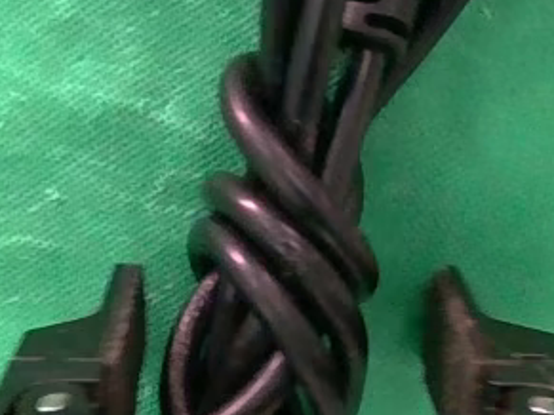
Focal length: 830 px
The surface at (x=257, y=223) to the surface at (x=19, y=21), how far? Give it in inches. 2.7
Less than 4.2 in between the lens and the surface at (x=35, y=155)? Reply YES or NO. NO
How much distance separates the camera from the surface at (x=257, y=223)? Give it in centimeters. 13.7
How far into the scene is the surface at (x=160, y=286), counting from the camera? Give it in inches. 6.9
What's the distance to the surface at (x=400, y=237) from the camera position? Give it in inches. 6.9
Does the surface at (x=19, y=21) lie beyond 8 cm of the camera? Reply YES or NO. YES
